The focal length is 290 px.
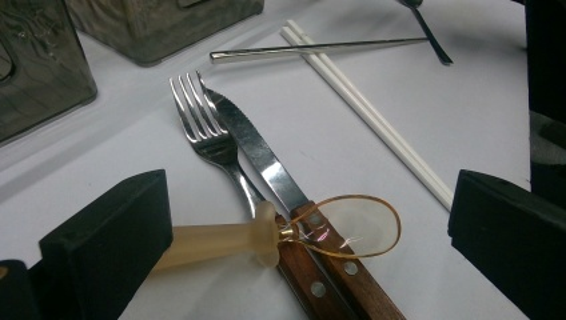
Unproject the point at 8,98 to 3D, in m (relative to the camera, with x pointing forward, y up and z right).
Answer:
(0.139, 0.030, -0.132)

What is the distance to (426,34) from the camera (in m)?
0.32

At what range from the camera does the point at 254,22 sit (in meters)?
0.28

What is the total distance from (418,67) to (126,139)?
0.823ft

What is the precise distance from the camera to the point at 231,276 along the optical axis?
123 mm

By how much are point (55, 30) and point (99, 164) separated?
0.07 m

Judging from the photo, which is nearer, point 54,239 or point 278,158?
point 54,239

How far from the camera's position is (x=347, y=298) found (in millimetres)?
115

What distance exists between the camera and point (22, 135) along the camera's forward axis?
153 millimetres

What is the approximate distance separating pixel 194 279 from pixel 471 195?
0.11 metres

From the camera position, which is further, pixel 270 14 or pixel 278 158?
pixel 270 14

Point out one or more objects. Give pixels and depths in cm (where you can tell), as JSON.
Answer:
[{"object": "knife", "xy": [287, 200], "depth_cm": 14.5}, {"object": "steel fork", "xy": [210, 136], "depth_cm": 16.8}, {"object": "clear amber spoon", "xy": [267, 234]}]

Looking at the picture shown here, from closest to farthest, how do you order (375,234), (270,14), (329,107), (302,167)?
(375,234) → (302,167) → (329,107) → (270,14)

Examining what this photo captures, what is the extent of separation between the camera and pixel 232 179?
0.15m

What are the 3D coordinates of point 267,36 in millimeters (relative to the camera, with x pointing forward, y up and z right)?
(263, 112, -14)

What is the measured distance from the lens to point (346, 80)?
0.749 feet

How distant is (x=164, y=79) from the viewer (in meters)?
0.20

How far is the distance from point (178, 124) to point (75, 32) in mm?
69
